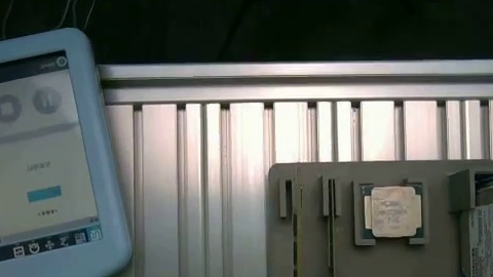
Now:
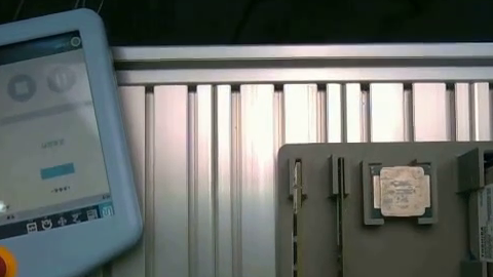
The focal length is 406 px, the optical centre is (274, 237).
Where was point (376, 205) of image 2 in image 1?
[367, 226]
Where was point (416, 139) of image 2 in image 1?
[407, 157]
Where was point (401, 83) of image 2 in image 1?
[392, 101]
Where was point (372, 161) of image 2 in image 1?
[363, 181]
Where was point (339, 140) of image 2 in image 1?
[330, 158]
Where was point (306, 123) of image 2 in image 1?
[296, 141]
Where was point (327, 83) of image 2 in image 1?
[317, 101]
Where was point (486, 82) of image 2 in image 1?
[477, 100]
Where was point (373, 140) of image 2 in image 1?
[364, 158]
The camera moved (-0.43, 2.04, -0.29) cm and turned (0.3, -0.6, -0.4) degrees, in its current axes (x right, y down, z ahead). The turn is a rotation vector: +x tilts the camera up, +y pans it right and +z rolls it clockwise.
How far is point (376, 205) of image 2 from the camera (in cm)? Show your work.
In image 1: (367, 226)
Lens distortion: small
With the camera's turn undone = (367, 226) rotated by (-0.3, 0.6, 0.4) degrees = (372, 229)
Shift in y = 229 − 205 = 24 px
Pixels from centre = 229 − 237 = -8 px
Depth = (focal length × move down − pixels from centre × move ahead) / shift = (406 × 2.04 − (-8) × (-0.29)) / 24 = (828.24 − 2.32) / 24 = 825.92 / 24 = 34.4 cm
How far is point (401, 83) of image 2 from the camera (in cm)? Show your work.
In image 1: (392, 101)
Lens distortion: small
With the camera's turn undone = (392, 101) rotated by (-0.3, 0.6, 0.4) degrees = (397, 104)
Shift in y = 104 − 83 = 21 px
Pixels from centre = 104 − 237 = -133 px
Depth = (focal length × move down − pixels from centre × move ahead) / shift = (406 × 2.04 − (-133) × (-0.29)) / 21 = (828.24 − 38.57) / 21 = 789.67 / 21 = 37.6 cm
